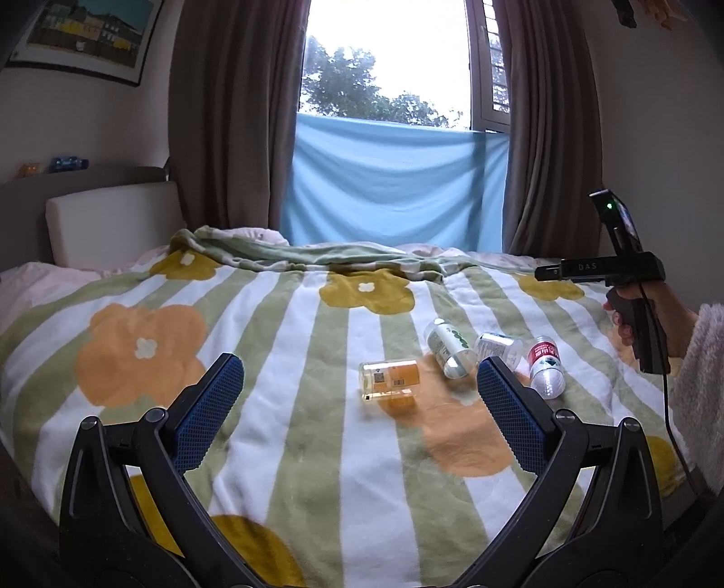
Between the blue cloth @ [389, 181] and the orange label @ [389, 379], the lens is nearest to the orange label.
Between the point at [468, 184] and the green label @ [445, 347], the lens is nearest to the green label @ [445, 347].
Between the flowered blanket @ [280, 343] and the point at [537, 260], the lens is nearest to the flowered blanket @ [280, 343].
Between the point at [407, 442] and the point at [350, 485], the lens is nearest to the point at [350, 485].
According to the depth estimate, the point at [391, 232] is 1288 mm from the camera.
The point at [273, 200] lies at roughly 1158 mm from the camera.
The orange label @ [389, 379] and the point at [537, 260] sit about 1021 mm from each other.
